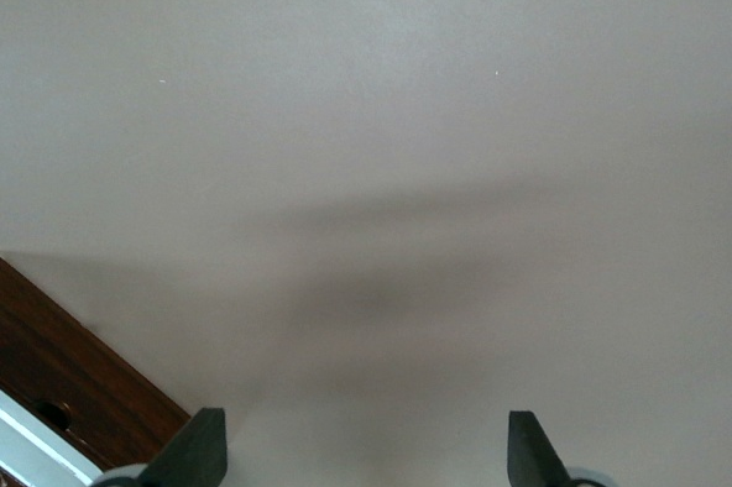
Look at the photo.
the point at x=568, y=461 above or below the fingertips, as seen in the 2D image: below
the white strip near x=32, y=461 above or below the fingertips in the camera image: below
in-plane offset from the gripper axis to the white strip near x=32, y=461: 29.9 centimetres to the left, 17.5 centimetres down
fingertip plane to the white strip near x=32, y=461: 21.9 centimetres
